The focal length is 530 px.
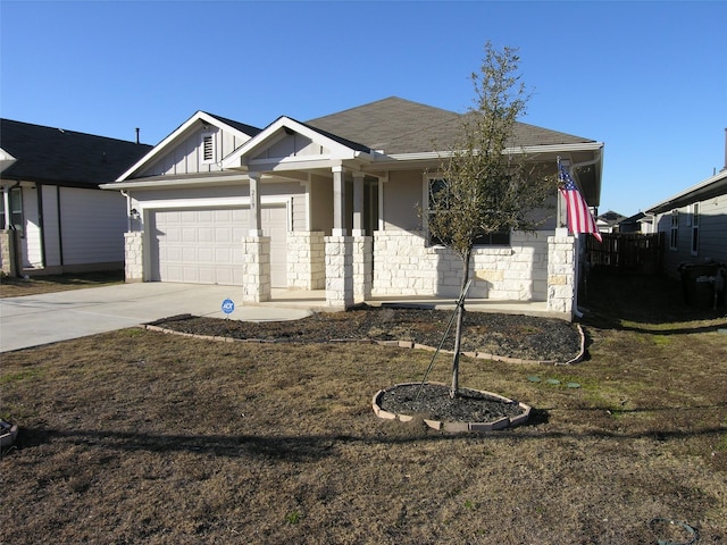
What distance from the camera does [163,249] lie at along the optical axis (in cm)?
1554

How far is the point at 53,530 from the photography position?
119 inches

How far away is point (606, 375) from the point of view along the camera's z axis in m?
6.34

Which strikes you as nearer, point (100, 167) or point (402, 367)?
point (402, 367)

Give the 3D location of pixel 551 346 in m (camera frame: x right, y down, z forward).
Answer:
(2.64, 1.05, 7.48)

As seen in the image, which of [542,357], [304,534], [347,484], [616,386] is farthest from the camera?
[542,357]

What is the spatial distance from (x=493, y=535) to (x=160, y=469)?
7.61 feet

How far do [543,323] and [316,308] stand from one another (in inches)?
166

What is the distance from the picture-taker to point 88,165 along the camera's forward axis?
19.7 m

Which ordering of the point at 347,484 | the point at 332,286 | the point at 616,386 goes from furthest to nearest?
the point at 332,286 > the point at 616,386 > the point at 347,484

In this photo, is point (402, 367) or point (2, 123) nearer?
point (402, 367)

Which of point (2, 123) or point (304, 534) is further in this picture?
point (2, 123)

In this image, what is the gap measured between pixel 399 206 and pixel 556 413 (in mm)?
7733

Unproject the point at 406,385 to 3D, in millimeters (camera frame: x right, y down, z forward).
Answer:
(444, 1178, 5547)

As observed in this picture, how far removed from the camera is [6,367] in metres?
6.36

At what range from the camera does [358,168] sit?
10758 millimetres

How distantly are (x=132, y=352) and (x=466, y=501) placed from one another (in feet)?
17.7

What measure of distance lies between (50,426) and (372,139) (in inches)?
355

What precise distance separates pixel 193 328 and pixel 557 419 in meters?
5.99

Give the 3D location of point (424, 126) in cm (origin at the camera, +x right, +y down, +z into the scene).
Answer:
(138, -331, 1206)

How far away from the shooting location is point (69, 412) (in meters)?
4.89

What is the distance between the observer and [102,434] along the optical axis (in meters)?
4.41

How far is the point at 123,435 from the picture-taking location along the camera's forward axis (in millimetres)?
4387
